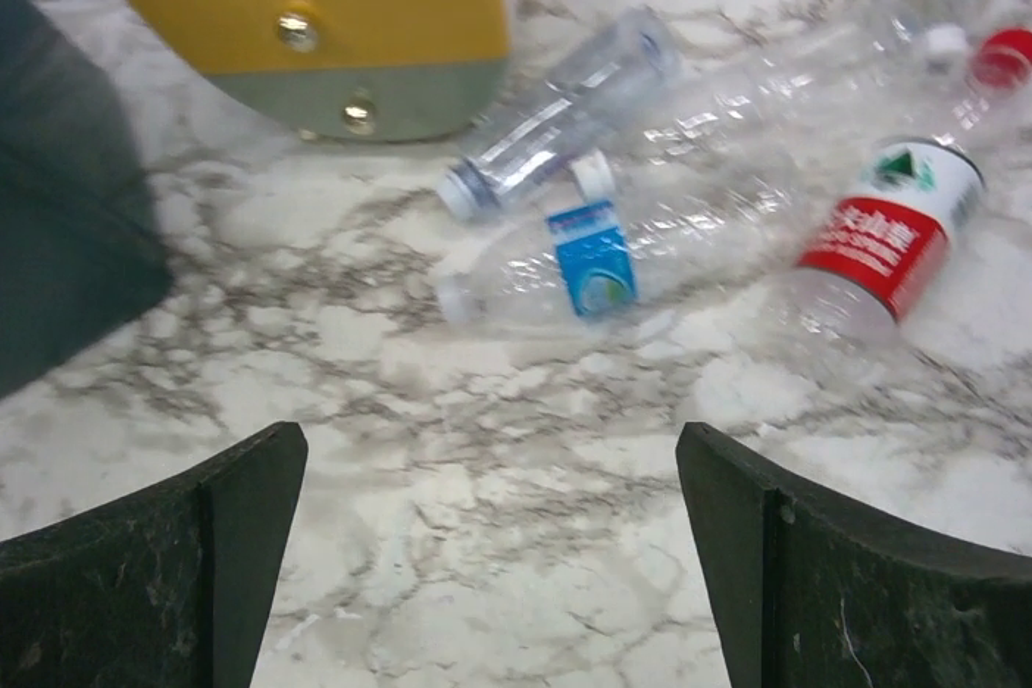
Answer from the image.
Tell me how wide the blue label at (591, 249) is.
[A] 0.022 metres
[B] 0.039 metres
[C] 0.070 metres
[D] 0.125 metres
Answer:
B
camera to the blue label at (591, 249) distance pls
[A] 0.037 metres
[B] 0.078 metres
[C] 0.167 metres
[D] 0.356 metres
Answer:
D
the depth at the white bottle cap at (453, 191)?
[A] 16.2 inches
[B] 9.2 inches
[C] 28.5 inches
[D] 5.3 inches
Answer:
A
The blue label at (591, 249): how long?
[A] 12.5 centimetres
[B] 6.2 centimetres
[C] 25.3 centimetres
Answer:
B
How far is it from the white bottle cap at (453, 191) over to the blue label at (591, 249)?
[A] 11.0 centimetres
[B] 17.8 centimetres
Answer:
A
